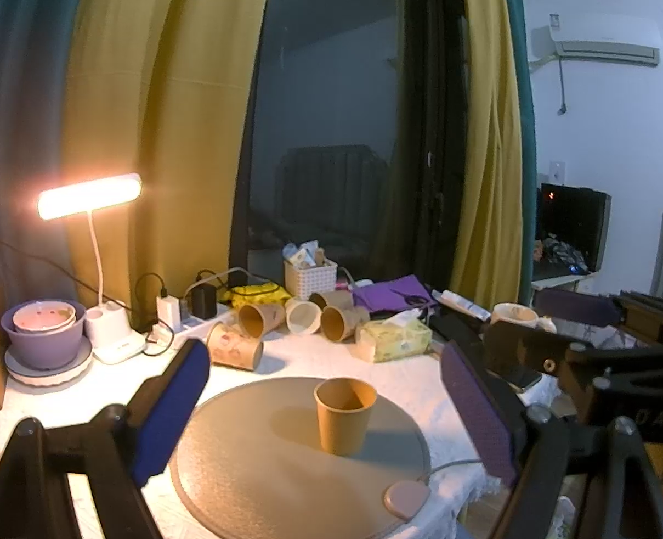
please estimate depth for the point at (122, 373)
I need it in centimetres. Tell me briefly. From the lens, the point at (122, 373) is about 45.9cm away.
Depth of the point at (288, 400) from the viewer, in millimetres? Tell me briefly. In this image, the depth of the point at (288, 400) is roughly 464mm.
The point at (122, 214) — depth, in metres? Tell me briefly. The point at (122, 214) sits 0.499m from the camera.
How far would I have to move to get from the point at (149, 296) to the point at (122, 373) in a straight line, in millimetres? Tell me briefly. A string stretched from the point at (149, 296) to the point at (122, 373) would measure 183mm.
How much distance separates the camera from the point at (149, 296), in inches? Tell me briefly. The point at (149, 296) sits 23.4in from the camera.
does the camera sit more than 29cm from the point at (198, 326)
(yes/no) yes
